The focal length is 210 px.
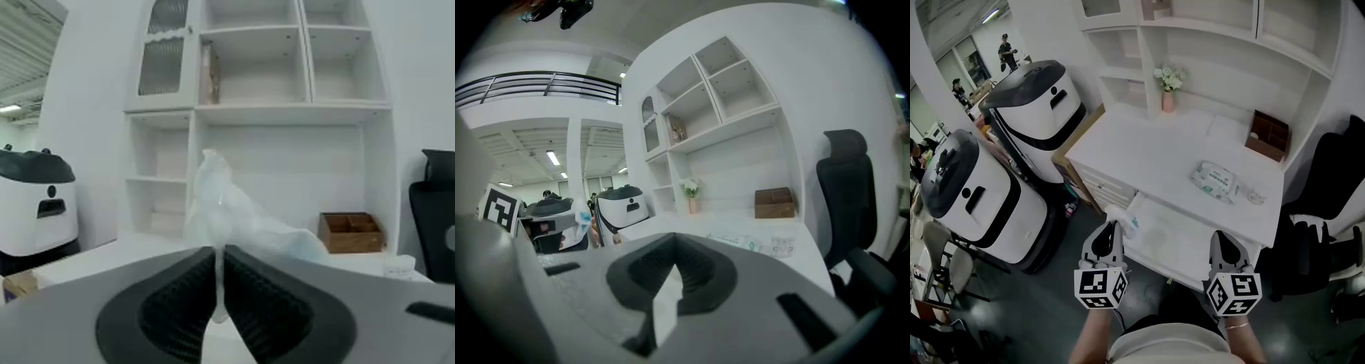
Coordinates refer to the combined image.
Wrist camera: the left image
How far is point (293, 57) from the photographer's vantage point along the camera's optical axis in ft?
2.535

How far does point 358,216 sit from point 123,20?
1623mm

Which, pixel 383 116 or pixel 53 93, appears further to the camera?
pixel 53 93

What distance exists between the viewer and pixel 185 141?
3.033 ft

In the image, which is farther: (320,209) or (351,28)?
(320,209)

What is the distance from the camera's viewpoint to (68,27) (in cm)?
106.7

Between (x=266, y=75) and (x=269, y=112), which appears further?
(x=266, y=75)

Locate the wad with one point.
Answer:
(230, 205)

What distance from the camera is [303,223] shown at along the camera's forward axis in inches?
33.92

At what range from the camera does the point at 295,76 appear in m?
0.777

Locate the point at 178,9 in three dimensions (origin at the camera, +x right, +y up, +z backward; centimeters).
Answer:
(-19.9, 71.2, -67.2)

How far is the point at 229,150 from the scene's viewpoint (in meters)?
0.902

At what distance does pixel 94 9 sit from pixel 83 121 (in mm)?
880

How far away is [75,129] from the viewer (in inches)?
41.15

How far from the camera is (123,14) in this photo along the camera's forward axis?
968mm

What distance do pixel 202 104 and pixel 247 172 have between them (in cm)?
34.8

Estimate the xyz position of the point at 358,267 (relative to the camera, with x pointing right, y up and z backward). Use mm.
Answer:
(382, -261, -549)

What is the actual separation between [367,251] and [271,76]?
800mm
